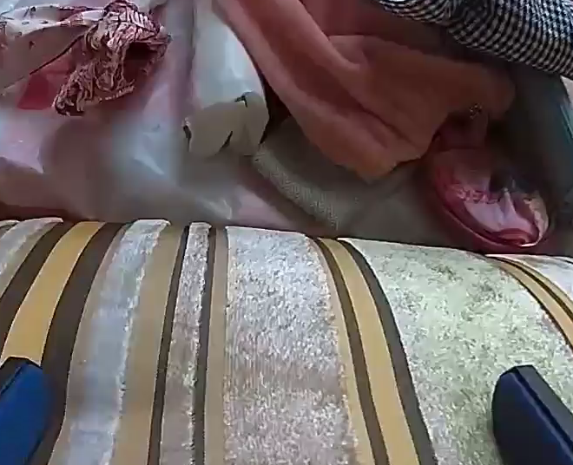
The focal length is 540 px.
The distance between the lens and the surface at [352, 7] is 0.229 metres.
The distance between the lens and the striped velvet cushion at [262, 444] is 0.107 metres.
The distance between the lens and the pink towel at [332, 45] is 0.219 metres.
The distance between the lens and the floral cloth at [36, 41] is 0.221 metres.
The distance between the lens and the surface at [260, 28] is 0.224 metres.
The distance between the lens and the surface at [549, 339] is 0.137 metres.
